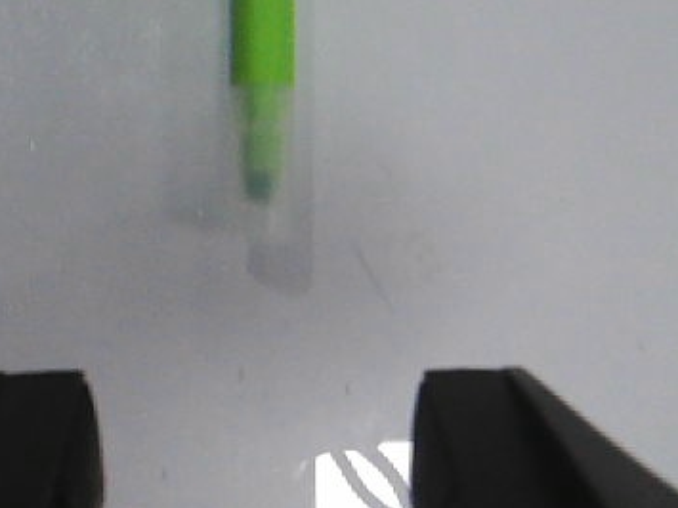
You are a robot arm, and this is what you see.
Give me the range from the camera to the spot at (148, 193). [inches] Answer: 8.8
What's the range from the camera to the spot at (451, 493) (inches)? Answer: 3.9
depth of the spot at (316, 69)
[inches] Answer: 9.0
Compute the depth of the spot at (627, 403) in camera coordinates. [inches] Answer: 9.3
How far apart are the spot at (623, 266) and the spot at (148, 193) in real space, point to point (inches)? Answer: 4.6
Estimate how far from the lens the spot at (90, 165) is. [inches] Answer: 8.8
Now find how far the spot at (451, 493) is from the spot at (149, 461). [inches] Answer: 5.4
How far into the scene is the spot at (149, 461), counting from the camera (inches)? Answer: 8.8
